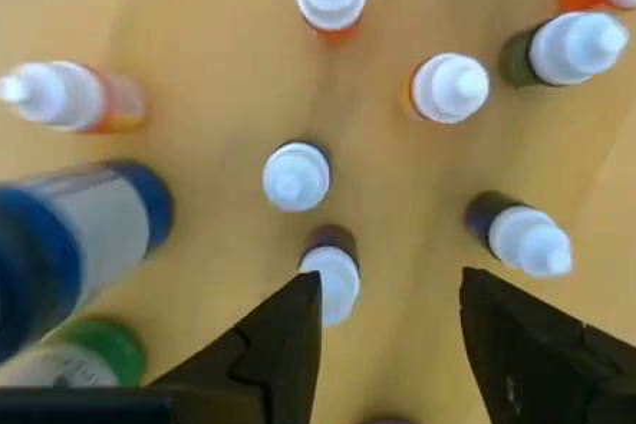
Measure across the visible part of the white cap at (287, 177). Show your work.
Actual size ≈ 1.6 cm
Endpoints: (263, 177), (329, 177)
Size in pixels = 329 − 263 = 66 px
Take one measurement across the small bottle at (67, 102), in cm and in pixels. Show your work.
Actual size ≈ 1.7 cm
Endpoints: (61, 129), (78, 64)
Size in pixels = √((78 − 61)² + (129 − 64)²) = 67 px
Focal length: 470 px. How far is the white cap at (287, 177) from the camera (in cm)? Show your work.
Depth = focal length × actual size / size in pixels = 470 × 1.6 / 66 = 11.4 cm
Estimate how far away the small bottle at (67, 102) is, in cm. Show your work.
Depth = focal length × actual size / size in pixels = 470 × 1.7 / 67 = 11.9 cm
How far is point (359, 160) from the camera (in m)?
0.15
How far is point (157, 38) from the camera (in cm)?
14.5
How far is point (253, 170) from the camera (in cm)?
15.2
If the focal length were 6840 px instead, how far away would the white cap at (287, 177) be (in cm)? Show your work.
Depth = focal length × actual size / size in pixels = 6840 × 1.6 / 66 = 165.8 cm
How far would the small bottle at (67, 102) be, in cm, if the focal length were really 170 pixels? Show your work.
Depth = focal length × actual size / size in pixels = 170 × 1.7 / 67 = 4.3 cm
